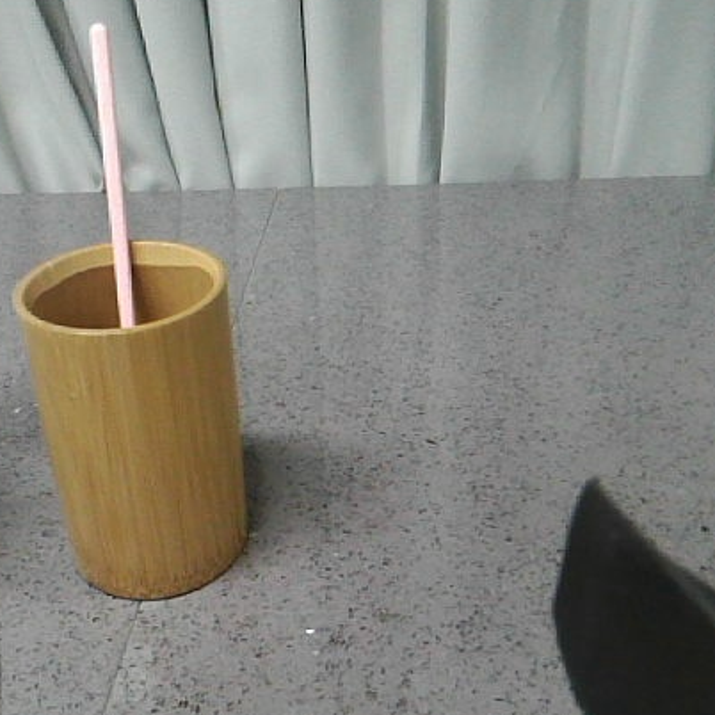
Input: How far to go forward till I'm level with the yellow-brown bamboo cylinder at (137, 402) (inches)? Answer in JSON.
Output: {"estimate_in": 7.6}
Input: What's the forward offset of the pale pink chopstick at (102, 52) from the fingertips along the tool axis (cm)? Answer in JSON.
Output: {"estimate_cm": 24.7}
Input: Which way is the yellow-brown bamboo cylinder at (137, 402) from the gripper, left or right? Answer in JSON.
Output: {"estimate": "left"}
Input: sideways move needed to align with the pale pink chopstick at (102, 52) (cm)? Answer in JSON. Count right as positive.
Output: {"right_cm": -6.1}
